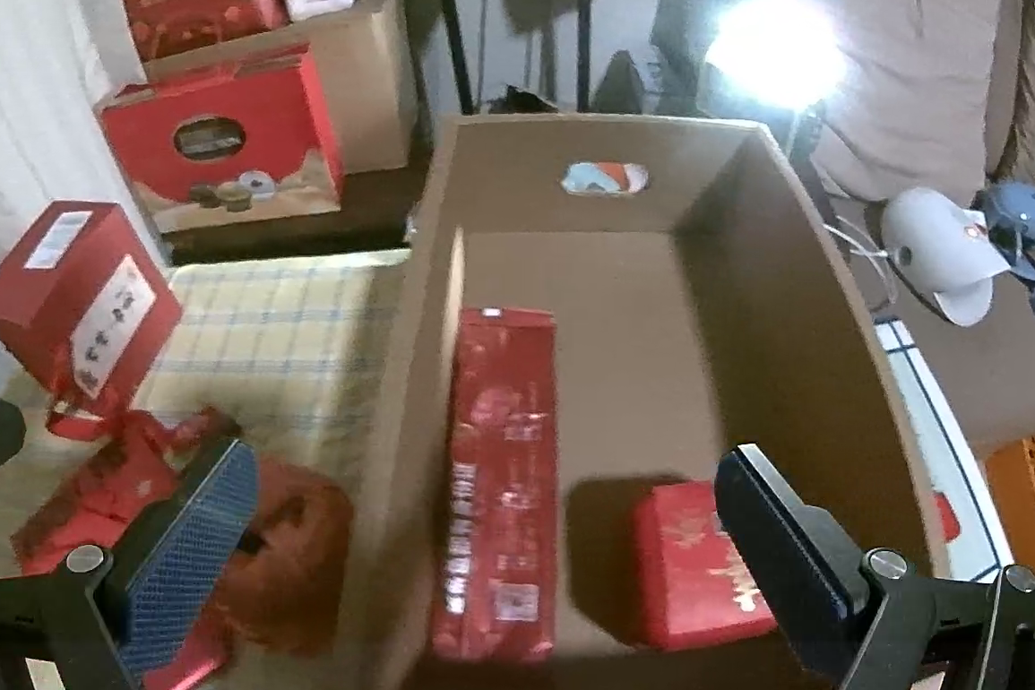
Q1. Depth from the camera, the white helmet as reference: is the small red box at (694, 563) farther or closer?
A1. Closer.

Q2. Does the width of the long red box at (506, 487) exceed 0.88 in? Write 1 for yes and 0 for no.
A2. 1

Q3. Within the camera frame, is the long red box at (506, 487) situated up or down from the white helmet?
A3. Down.

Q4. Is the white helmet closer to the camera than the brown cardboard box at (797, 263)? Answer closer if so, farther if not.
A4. Farther.

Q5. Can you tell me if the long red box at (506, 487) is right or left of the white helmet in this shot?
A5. Left.

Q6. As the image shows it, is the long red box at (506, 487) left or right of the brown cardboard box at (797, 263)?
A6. Left.

